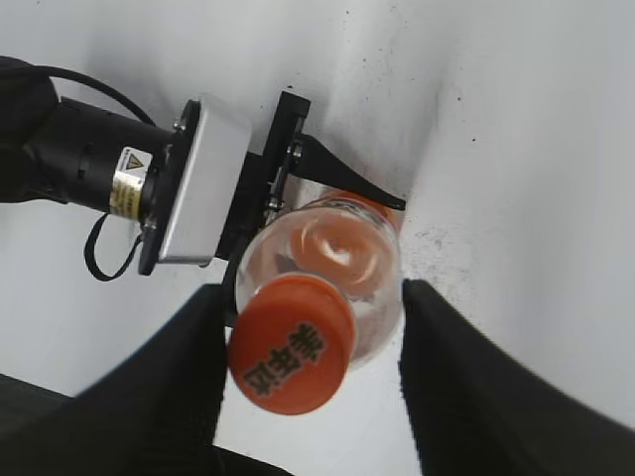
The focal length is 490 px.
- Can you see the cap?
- Yes
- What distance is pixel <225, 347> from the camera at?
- 4.5 inches
